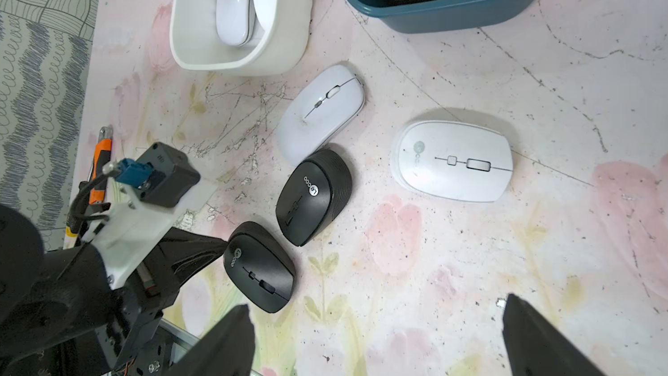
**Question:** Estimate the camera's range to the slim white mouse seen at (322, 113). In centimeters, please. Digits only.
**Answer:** 29

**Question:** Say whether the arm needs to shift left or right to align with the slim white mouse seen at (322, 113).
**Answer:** left

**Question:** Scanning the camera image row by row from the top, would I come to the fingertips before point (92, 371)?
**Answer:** yes

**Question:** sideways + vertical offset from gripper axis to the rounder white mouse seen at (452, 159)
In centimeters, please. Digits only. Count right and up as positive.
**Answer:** (6, -2)

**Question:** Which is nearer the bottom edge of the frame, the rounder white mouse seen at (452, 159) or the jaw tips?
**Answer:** the jaw tips

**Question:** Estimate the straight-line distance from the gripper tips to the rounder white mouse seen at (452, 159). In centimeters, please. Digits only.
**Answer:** 15

